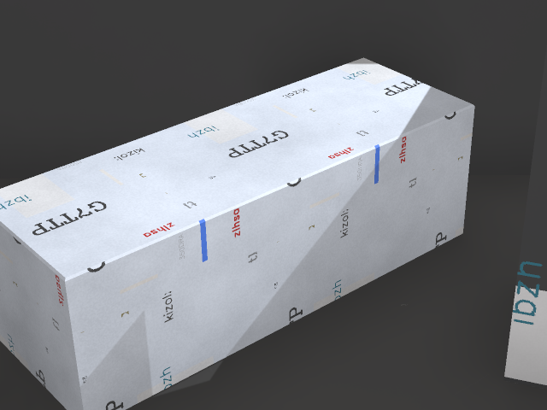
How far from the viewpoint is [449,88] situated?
0.522m

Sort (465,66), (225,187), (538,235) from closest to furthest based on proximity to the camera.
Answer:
(538,235)
(225,187)
(465,66)

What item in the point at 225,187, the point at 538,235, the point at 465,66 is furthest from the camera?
the point at 465,66

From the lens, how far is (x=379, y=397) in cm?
40.1

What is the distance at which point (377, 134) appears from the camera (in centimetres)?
43.9

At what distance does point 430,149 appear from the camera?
454mm

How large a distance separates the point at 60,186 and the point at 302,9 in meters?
0.162

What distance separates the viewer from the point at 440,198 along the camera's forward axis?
1.556 ft

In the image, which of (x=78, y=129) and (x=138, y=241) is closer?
(x=138, y=241)

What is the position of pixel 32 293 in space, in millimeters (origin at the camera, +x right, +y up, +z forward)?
(-88, -32, 381)

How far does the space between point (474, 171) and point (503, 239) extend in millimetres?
62

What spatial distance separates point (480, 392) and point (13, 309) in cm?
18.4

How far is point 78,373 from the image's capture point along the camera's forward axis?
373 millimetres

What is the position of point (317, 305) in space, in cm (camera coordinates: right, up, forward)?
(1.9, -4.3, 44.7)

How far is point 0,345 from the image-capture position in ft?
1.416

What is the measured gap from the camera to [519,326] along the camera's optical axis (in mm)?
392

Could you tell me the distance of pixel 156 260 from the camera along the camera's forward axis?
37.5cm

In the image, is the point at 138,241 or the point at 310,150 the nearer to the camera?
the point at 138,241

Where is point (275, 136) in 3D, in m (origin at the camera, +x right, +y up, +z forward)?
(0.001, 0.029, 0.439)

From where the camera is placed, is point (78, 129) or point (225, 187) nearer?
point (225, 187)

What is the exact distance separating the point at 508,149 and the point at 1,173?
0.266 m

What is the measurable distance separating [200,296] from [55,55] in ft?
0.589

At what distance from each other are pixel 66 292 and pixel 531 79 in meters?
0.274
